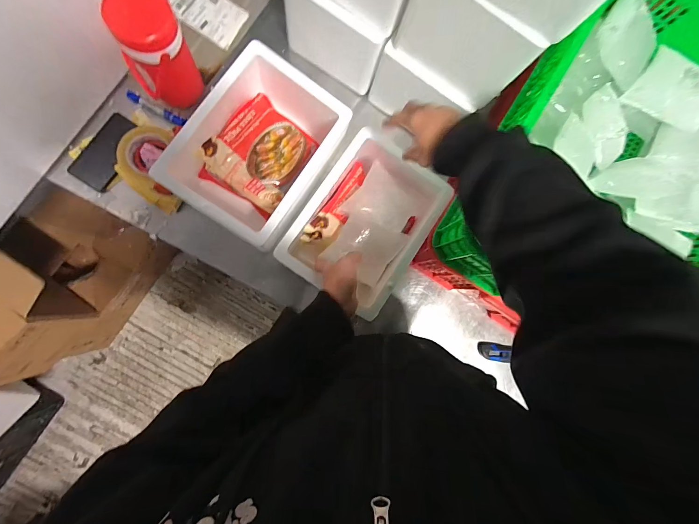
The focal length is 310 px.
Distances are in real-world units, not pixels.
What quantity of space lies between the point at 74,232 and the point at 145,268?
268 millimetres

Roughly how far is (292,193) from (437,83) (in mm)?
355

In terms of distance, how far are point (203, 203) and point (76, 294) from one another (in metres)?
0.995

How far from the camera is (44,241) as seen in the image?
1.186 metres

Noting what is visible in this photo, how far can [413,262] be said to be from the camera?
74.0 centimetres

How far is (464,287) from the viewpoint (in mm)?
694

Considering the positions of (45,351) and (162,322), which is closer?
(45,351)

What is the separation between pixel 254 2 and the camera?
706 mm

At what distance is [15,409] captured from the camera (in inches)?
41.10

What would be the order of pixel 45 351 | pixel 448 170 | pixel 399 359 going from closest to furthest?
1. pixel 448 170
2. pixel 399 359
3. pixel 45 351

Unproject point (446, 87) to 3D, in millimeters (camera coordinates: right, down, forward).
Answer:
(187, -338, 598)

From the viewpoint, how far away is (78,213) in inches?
44.93

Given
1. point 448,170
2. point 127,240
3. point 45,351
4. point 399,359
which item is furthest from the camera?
point 127,240

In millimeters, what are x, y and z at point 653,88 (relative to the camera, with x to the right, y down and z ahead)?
(543, -310, 553)

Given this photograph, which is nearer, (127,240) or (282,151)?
(282,151)

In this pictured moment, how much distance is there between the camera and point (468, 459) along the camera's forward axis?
0.384 m

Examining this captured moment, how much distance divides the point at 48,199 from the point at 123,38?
1001 mm

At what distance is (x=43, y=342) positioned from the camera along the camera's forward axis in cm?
93.3

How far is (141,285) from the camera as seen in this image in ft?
4.274

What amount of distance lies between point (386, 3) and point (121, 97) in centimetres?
56.4

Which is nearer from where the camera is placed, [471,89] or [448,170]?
[448,170]

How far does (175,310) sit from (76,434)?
0.624 metres

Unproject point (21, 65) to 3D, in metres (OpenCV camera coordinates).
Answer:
(-0.516, -0.309, 0.487)
